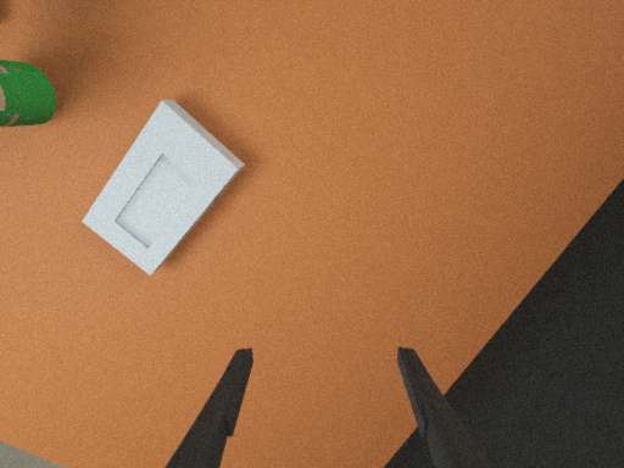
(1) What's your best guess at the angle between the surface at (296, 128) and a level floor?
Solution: 0°
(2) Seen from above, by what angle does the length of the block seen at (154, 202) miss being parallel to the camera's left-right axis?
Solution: 48°
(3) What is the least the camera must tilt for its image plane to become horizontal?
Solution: 22°
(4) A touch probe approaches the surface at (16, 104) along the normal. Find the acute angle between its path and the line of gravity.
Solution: 90°
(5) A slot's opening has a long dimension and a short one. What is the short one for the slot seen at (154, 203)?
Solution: 4.1 centimeters
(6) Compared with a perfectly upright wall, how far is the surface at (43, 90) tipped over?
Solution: 0°
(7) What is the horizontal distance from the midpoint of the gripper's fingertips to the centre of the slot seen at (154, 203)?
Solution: 17.3 centimeters
